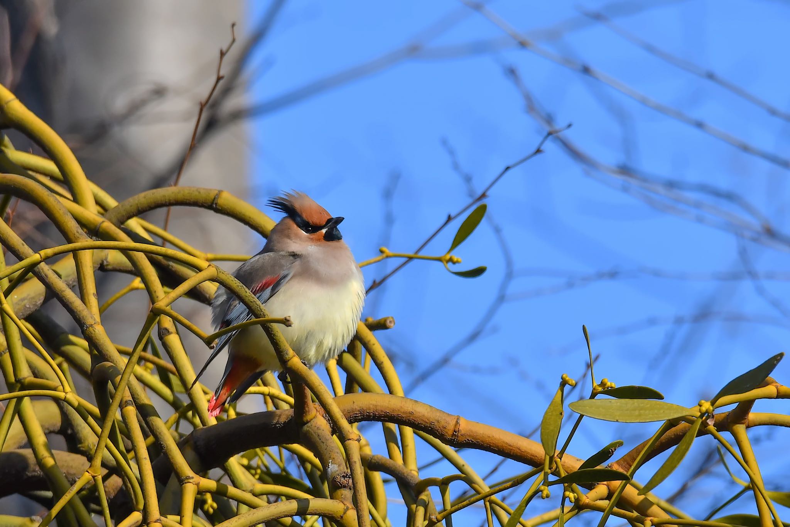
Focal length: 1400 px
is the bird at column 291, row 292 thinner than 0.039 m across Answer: no
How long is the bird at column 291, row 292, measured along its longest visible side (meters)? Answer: 0.155 m
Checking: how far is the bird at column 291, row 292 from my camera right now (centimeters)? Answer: 93.8 cm
